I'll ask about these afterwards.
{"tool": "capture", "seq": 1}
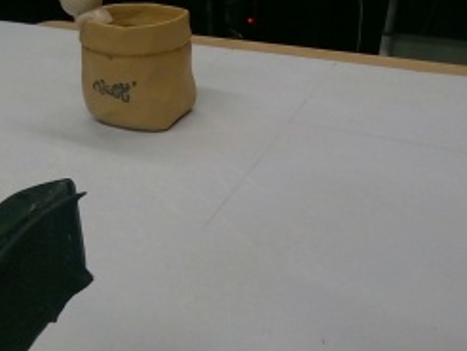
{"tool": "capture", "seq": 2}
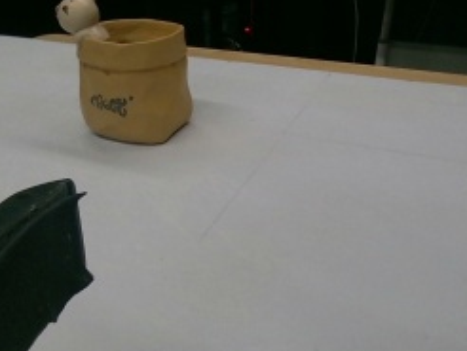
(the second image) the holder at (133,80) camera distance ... 28cm
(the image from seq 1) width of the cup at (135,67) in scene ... 8cm
